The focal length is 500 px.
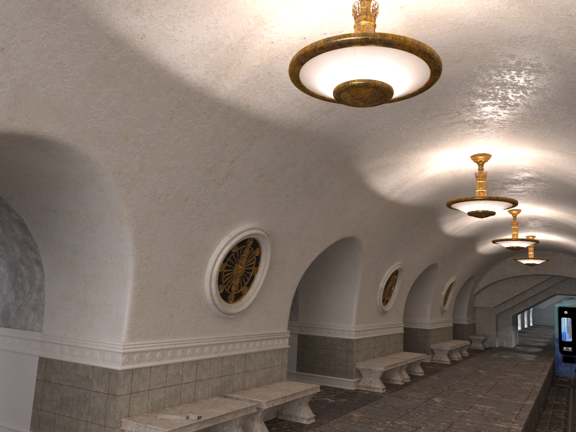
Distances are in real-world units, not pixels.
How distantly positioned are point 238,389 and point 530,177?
19.5 ft

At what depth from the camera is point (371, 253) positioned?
9874mm

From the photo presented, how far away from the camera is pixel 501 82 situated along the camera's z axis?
16.2 feet

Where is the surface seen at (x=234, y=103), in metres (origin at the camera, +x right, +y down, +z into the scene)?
(-0.50, -1.05, 4.65)

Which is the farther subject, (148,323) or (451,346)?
(451,346)

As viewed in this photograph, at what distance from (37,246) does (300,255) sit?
3.63 meters

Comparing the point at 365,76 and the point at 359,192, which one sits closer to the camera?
the point at 365,76

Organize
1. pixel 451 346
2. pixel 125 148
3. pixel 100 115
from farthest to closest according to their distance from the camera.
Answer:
pixel 451 346 → pixel 125 148 → pixel 100 115

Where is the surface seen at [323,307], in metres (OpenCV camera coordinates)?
(0.75, 1.91, 10.45)

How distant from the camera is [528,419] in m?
8.32

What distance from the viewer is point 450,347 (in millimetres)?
14803

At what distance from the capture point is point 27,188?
16.2 feet

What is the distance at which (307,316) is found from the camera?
34.8ft

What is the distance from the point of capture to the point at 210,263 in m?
5.88

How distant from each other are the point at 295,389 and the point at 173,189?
3472 millimetres

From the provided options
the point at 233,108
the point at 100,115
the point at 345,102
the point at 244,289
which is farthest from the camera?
the point at 244,289

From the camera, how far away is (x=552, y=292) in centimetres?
2157

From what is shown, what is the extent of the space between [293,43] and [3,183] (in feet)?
10.5

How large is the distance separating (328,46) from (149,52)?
1509 mm

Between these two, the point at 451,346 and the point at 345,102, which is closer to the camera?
the point at 345,102

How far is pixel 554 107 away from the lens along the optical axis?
517 centimetres

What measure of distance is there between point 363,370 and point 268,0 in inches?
315

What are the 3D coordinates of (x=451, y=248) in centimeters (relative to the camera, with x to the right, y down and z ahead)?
(459, 90, 1396)
